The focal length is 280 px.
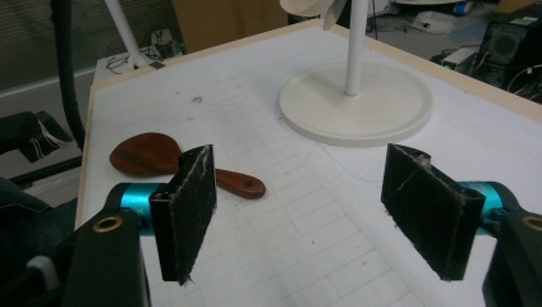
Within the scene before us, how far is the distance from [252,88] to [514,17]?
1498 millimetres

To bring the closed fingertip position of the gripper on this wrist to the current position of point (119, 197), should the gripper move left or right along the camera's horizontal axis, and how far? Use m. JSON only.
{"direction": "left", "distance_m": 0.050}

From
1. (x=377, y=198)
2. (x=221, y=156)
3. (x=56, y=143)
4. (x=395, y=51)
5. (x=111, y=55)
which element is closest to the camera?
(x=377, y=198)

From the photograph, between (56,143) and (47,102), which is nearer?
(56,143)

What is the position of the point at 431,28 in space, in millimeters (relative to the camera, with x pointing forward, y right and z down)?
(2206, 1283, -993)

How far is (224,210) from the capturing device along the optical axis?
0.279m

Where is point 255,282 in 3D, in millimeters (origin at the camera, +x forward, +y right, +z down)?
(221, -13, 103)

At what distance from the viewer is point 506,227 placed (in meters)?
0.060

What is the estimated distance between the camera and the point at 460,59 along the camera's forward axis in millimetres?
1488

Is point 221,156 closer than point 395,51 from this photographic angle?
Yes

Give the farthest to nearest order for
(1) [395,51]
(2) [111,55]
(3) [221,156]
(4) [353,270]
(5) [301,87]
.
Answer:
(2) [111,55] → (1) [395,51] → (5) [301,87] → (3) [221,156] → (4) [353,270]

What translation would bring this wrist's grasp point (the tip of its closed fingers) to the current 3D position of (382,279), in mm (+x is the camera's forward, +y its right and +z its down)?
(99, 77, 90)

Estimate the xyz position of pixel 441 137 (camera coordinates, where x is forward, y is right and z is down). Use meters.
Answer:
(0.320, 0.197, -0.018)

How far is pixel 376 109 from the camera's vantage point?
358 mm

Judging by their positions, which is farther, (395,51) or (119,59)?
(119,59)

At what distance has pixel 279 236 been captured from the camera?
250mm

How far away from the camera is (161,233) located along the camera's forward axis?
71mm

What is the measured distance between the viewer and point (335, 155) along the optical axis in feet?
1.049

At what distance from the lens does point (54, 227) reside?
1.269 feet

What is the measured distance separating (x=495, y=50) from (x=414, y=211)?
1686 mm

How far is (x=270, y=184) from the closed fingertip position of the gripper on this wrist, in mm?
188

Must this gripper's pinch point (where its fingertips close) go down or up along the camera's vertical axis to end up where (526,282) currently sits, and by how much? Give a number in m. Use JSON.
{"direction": "down", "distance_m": 0.018}

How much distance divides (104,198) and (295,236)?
0.731 ft

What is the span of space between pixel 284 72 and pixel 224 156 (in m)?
0.228

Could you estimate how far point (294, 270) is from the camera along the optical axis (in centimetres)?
22.5

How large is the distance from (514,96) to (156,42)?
240.6 centimetres
